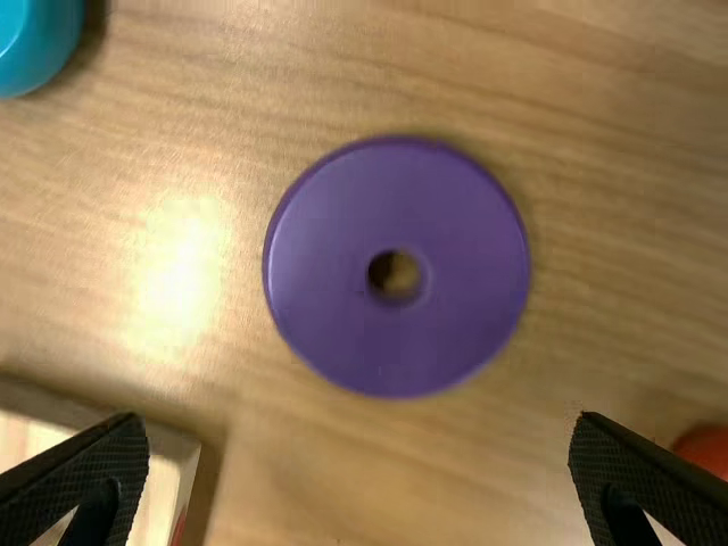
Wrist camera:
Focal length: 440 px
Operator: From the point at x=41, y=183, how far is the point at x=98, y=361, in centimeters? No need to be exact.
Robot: Best guess: 6 cm.
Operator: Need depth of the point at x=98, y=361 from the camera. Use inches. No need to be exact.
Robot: I'd estimate 6 in.
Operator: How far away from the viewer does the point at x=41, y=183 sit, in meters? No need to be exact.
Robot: That's 0.14 m.
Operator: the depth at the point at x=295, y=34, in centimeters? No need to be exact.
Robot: I'd estimate 13 cm.
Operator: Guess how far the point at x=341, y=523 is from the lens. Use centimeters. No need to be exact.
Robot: I'd say 16 cm.
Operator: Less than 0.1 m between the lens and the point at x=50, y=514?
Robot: Yes.
